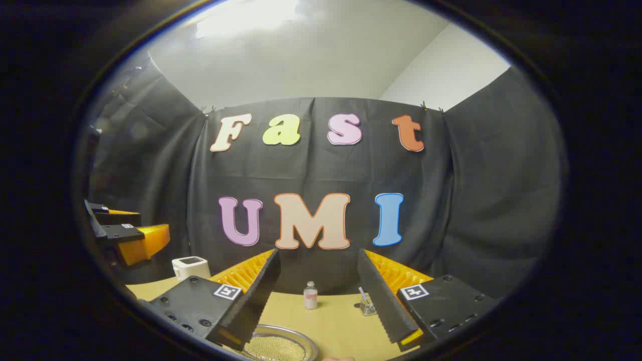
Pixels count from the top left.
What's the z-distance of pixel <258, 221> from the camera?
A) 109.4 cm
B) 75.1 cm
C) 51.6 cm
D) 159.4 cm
B) 75.1 cm
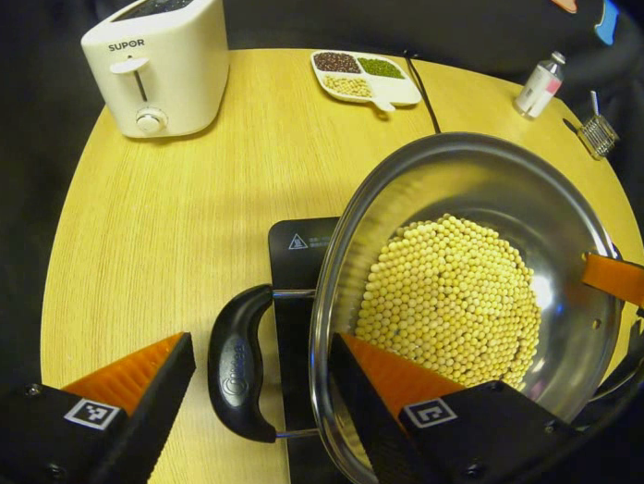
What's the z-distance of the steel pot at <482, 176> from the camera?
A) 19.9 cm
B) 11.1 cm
A) 19.9 cm
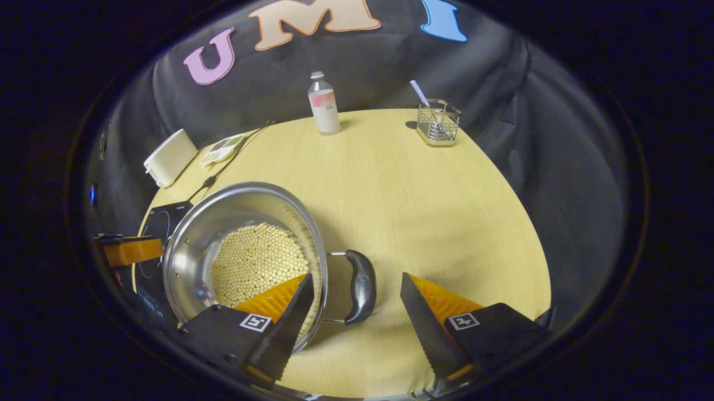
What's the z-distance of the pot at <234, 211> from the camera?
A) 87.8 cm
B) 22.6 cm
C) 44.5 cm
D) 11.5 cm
B) 22.6 cm
